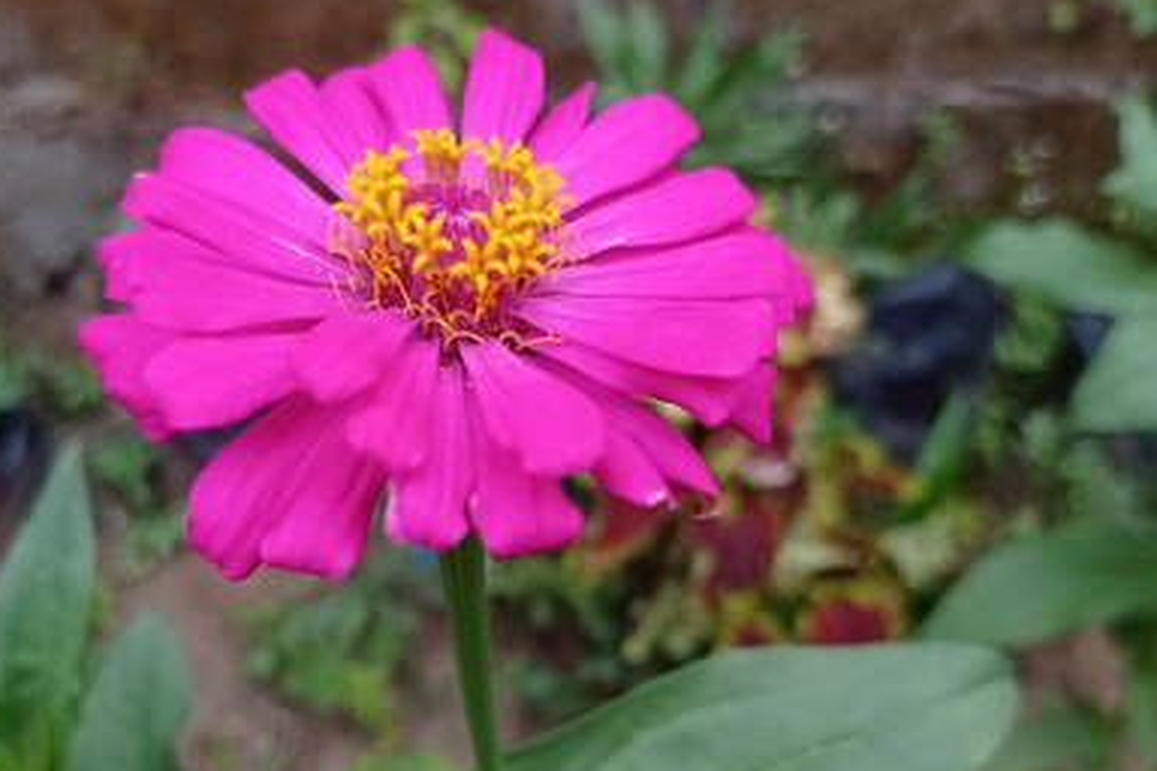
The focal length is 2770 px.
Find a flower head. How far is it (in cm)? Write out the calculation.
Pixel: (438, 308)
Edges: (82, 338), (805, 284)
Size in pixels = sqrt((805 - 82)**2 + (338 - 284)**2) = 725 px
Physical size ~ 7.7 cm
Depth = focal length * physical size / size in pixels = 2770 * 7.7 / 725 = 29.4 cm
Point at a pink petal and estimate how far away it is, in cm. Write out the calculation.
Pixel: (664, 332)
Edges: (525, 317), (772, 341)
Size in pixels = sqrt((772 - 525)**2 + (341 - 317)**2) = 248 px
Physical size ~ 2.6 cm
Depth = focal length * physical size / size in pixels = 2770 * 2.6 / 248 = 29.0 cm
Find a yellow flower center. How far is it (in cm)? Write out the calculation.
Pixel: (450, 230)
Edges: (332, 236), (564, 224)
Size in pixels = sqrt((564 - 332)**2 + (236 - 224)**2) = 232 px
Physical size ~ 2.5 cm
Depth = focal length * physical size / size in pixels = 2770 * 2.5 / 232 = 29.8 cm
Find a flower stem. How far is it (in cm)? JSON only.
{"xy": [477, 697], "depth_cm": 31.1}
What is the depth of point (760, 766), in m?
0.348
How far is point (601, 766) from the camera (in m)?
0.352
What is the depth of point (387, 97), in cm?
31.9
